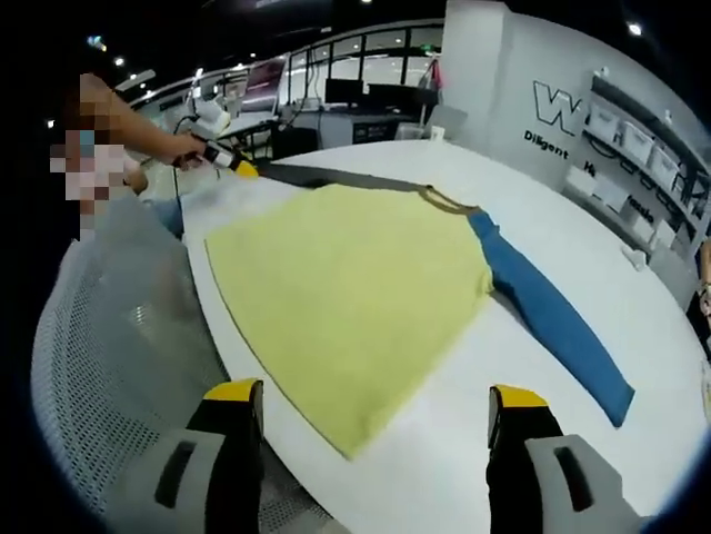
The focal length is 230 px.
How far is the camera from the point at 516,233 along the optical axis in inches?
15.49

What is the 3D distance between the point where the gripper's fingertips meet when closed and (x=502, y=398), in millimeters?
66

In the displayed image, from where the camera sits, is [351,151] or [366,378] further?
[351,151]

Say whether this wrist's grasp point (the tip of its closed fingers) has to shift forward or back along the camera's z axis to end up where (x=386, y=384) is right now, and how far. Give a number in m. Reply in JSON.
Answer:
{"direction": "forward", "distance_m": 0.057}

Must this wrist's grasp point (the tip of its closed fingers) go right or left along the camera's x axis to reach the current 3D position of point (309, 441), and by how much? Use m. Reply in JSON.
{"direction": "left", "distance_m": 0.057}

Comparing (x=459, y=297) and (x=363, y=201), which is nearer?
(x=459, y=297)

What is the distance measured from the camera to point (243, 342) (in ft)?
0.66

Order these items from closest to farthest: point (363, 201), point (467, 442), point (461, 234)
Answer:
point (467, 442) < point (461, 234) < point (363, 201)

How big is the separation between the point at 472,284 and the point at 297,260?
223 mm

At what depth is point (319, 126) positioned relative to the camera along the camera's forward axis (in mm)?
2102

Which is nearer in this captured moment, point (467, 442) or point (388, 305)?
point (467, 442)

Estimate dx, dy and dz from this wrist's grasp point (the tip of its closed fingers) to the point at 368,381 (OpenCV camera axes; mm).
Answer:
(-11, 31, 58)

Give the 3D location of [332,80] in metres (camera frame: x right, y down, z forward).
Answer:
(-0.420, -2.326, 2.008)

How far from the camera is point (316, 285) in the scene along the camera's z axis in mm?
260

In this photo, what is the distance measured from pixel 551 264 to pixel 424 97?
2.57 m

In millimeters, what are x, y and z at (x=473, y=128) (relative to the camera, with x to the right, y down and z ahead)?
(1122, -1602, 1947)

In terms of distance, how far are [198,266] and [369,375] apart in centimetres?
27.7

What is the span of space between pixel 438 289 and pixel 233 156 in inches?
17.13

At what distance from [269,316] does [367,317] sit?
101 mm

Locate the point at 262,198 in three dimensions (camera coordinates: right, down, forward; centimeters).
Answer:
(-21.1, -16.0, 41.7)

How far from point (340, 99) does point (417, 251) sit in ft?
9.58

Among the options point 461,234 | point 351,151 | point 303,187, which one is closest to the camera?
point 461,234

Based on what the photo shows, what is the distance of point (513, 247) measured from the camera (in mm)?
346

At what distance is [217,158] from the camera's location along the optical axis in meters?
0.34

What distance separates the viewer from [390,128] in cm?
211.7

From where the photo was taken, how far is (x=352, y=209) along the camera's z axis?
383 millimetres

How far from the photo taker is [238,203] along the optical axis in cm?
40.4
